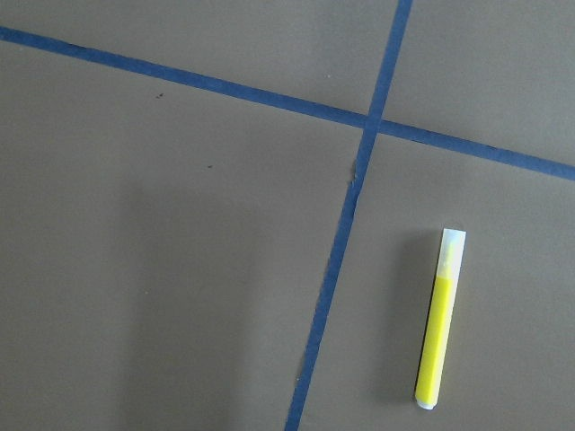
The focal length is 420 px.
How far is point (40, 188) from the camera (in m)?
0.32
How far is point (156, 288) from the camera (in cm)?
31.8
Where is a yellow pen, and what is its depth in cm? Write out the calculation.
Pixel: (438, 331)
Edge pixels: (423, 408), (454, 230)
Apparent size = sqrt((454 - 423)**2 + (408 - 230)**2) = 181 px
Physical size ~ 13.3 cm
Depth = focal length * physical size / apparent size = 420 * 13.3 / 181 = 30.9 cm
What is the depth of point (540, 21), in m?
0.30
